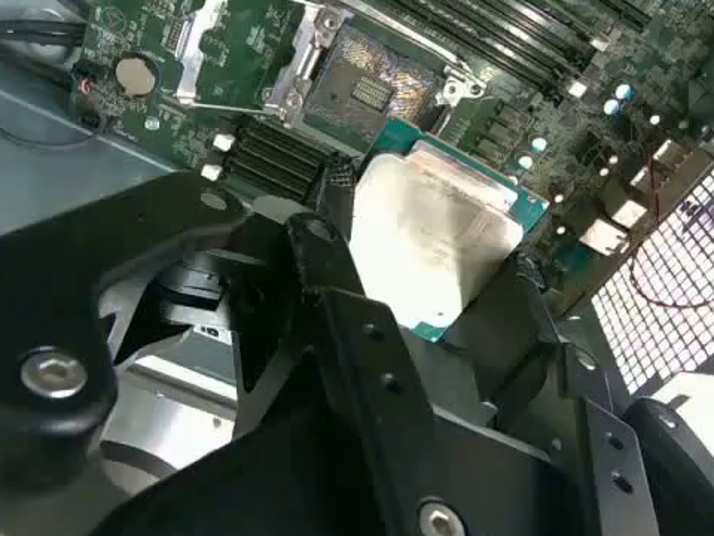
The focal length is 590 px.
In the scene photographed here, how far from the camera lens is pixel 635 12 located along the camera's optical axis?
0.901 ft

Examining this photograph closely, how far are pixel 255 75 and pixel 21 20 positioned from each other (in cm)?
12.5

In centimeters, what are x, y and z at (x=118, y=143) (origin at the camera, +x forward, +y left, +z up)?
(33.4, 13.3, 6.9)

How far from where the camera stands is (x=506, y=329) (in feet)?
0.439

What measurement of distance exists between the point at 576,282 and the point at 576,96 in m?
0.116

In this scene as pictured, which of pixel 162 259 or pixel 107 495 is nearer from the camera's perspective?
pixel 107 495

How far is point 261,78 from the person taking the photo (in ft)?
1.027

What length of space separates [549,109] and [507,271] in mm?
200

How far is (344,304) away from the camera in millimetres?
89

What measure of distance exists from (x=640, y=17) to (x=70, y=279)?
11.49 inches

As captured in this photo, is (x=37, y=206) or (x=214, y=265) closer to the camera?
(x=214, y=265)

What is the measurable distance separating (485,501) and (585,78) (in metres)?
0.260

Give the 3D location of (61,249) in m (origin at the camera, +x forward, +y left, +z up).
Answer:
(0.078, 0.038, 0.002)

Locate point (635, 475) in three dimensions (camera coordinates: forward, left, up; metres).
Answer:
(0.086, -0.041, -0.031)

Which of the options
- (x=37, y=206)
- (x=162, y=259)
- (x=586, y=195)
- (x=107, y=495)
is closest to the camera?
(x=107, y=495)

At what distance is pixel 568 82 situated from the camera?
28.8 cm

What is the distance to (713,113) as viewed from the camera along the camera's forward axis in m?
0.294

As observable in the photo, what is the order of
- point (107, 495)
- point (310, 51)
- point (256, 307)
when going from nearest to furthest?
point (107, 495) < point (256, 307) < point (310, 51)

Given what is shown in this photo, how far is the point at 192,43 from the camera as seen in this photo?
0.842 ft

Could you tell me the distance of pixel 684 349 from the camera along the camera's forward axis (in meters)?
0.258

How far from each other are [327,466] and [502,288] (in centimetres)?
8.3

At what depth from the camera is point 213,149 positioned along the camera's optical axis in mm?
324

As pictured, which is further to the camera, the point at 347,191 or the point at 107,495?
the point at 347,191
